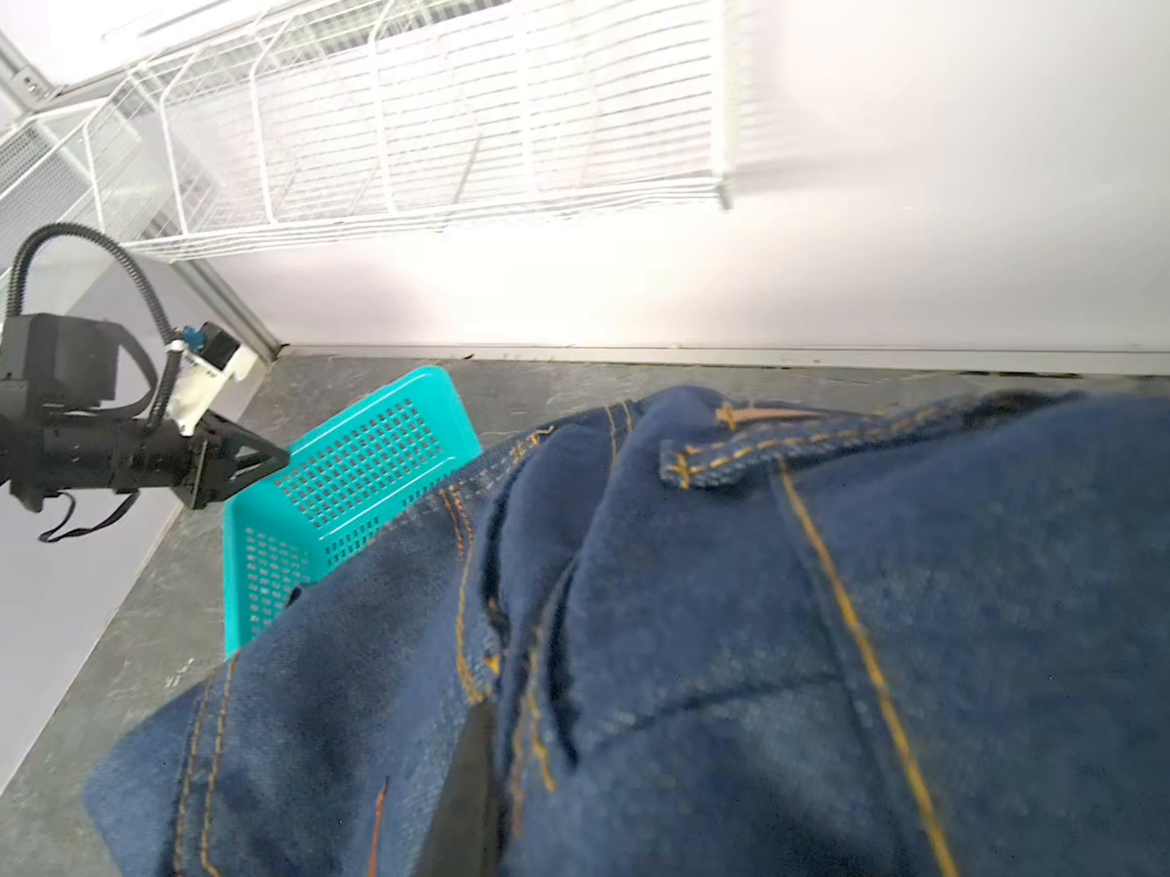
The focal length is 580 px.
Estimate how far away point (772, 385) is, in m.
0.561
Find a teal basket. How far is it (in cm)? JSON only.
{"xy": [394, 444], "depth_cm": 59.5}
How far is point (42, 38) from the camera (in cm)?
61.1
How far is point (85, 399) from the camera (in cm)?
42.1
